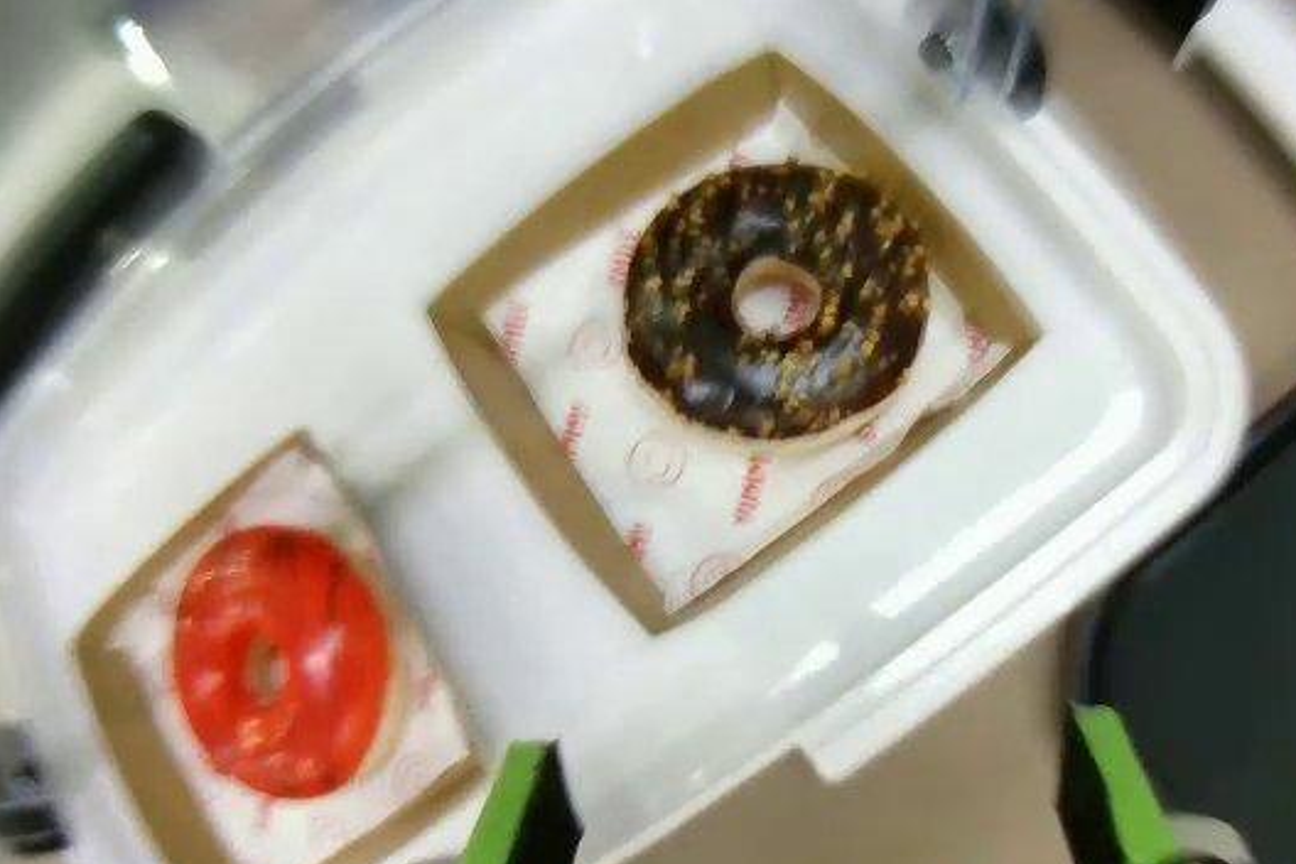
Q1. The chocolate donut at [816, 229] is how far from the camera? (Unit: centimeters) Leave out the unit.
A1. 25.6

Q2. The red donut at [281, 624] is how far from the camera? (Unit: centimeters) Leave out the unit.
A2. 25.0

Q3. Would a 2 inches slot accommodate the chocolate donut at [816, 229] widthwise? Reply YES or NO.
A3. NO

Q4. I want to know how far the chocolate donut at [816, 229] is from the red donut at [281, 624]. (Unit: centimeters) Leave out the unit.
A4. 20.4

